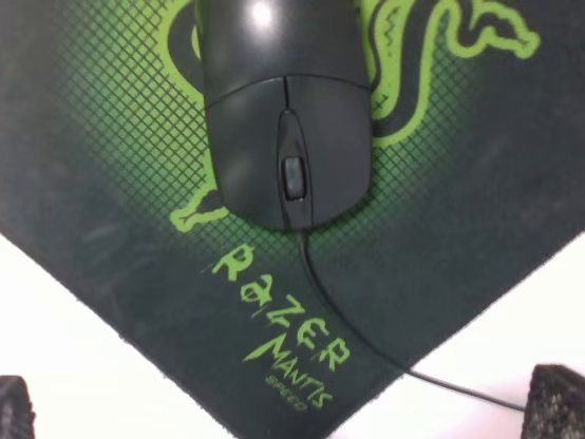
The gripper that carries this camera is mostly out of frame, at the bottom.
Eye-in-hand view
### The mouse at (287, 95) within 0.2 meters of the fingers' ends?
yes

